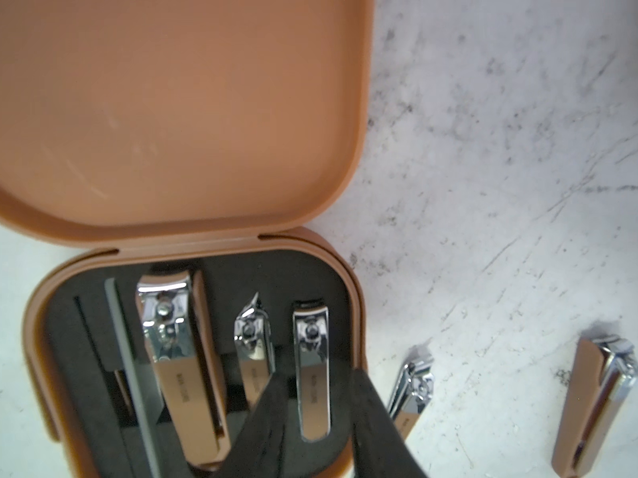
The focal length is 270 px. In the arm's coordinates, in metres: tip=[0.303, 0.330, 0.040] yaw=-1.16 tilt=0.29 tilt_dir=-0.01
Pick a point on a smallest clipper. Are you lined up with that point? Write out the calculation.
Smallest clipper: at (314, 332)
Where the gripper would land: (316, 375)
Gap right in the picture ~ 0.000 m
Gap up in the picture ~ 0.017 m
Picture right, in the arm's axes = (cos(yaw), sin(yaw)) = (cos(-1.16), sin(-1.16)) = (0.399, -0.917)
Picture up, in the arm's axes = (-sin(yaw), cos(yaw)) = (0.917, 0.399)
Move = gap right * picture right + gap up * picture up = 0.000 * (0.399, -0.917) + 0.017 * (0.917, 0.399) = (0.016, 0.007) m
New position = tip + move = (0.303, 0.330) + (0.016, 0.007) = (0.319, 0.337) m
Length of the move = sqrt(0.016**2 + 0.007**2) = 0.017 m
Lined up (within 0.02 m)? 0.017 < 0.02, so yes
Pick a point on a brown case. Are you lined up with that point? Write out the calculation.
Brown case: at (38, 332)
Where the gripper would land: (316, 375)
Gap right in the picture ~ -0.088 m
Gap up in the picture ~ 0.024 m
Picture right, in the arm's axes = (cos(yaw), sin(yaw)) = (cos(-1.16), sin(-1.16)) = (0.399, -0.917)
Picture up, in the arm's axes = (-sin(yaw), cos(yaw)) = (0.917, 0.399)
Move = gap right * picture right + gap up * picture up = -0.088 * (0.399, -0.917) + 0.024 * (0.917, 0.399) = (-0.013, 0.090) m
New position = tip + move = (0.303, 0.330) + (-0.013, 0.090) = (0.290, 0.420) m
Length of the move = sqrt((-0.013)**2 + 0.090**2) = 0.091 m
Lined up (within 0.02 m)? 0.091 >= 0.02, so no
